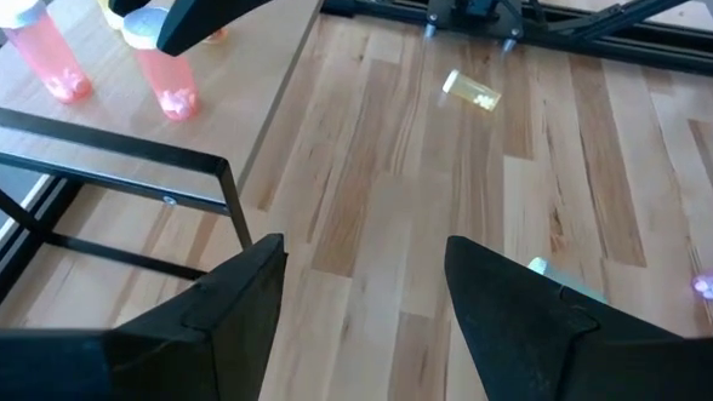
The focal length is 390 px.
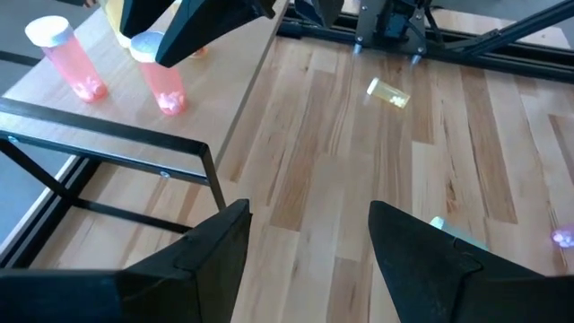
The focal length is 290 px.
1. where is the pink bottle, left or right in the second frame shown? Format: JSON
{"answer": "left"}
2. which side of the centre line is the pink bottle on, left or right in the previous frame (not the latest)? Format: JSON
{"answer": "left"}
